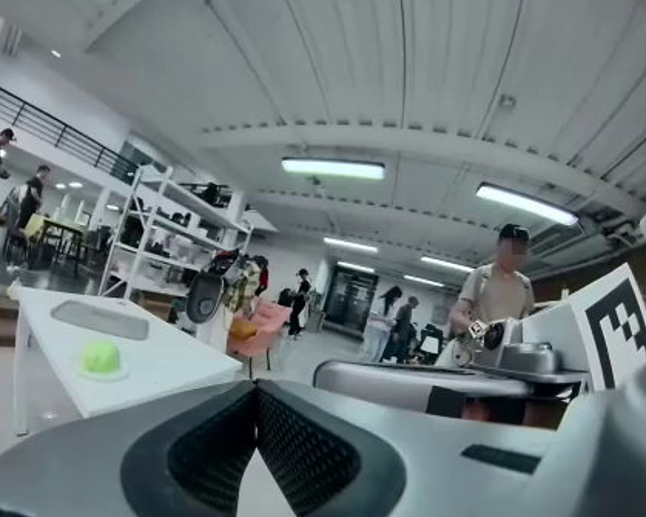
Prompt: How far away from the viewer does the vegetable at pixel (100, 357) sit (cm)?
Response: It's about 34.3cm away.

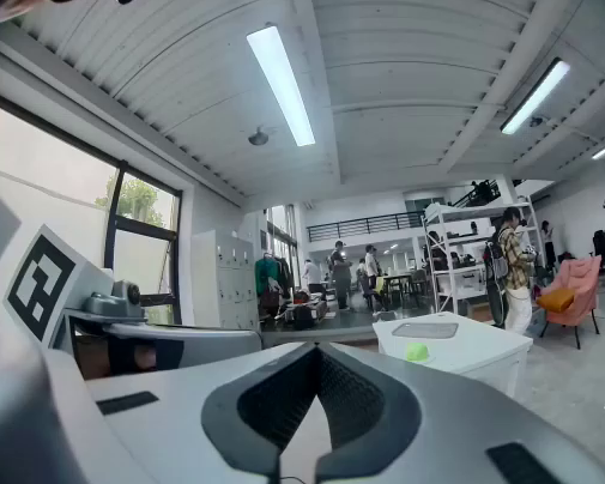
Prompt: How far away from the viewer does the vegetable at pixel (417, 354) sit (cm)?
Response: It's about 54.2cm away.

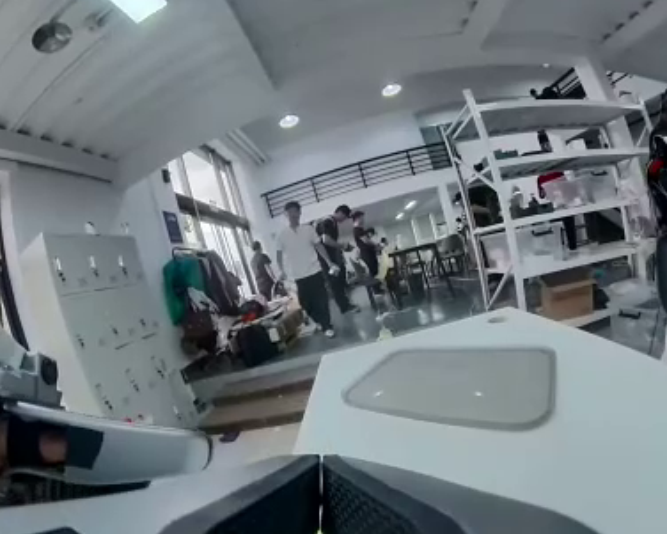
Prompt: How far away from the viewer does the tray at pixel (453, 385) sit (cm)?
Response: It's about 40.0cm away.

